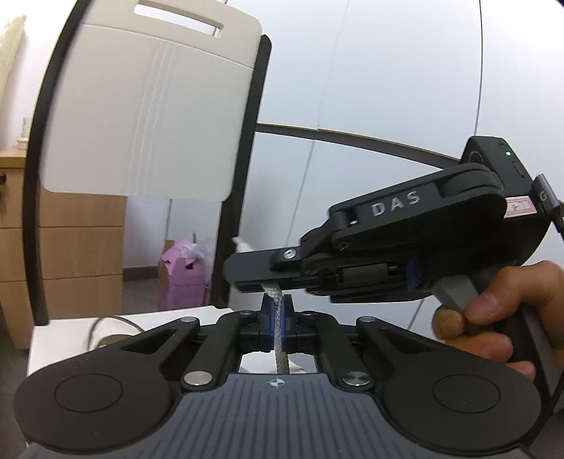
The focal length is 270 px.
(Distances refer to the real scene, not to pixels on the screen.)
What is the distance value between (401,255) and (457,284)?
0.129ft

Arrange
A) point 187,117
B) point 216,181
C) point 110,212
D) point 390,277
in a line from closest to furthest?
1. point 390,277
2. point 187,117
3. point 216,181
4. point 110,212

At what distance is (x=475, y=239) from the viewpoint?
0.112 metres

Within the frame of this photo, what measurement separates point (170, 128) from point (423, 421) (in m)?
0.395

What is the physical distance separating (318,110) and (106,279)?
72.0 cm

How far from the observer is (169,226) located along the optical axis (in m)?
1.176

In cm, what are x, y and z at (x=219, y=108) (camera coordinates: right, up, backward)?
(-9.5, 18.6, -37.7)

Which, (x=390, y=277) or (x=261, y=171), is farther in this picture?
(x=261, y=171)

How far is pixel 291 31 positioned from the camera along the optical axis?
64.8 cm

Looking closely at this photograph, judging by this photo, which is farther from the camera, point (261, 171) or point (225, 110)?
point (261, 171)

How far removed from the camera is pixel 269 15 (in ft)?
2.337

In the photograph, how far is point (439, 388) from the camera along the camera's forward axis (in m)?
0.048

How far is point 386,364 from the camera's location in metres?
0.066

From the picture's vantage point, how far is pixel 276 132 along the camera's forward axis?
0.695 m

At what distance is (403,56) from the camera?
44.4 cm

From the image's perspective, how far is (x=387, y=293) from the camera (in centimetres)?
16.4

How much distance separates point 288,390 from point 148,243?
1.265m

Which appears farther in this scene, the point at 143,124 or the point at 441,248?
the point at 143,124

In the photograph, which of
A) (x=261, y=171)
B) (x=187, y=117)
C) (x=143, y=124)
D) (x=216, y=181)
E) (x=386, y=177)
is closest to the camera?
(x=143, y=124)

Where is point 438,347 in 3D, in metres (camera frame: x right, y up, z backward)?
(0.048, -0.035, -0.066)

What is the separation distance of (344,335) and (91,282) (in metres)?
0.756

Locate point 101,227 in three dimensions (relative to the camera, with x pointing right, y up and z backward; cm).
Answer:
(-46.5, 0.7, -58.5)

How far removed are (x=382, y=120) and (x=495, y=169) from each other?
1.383ft
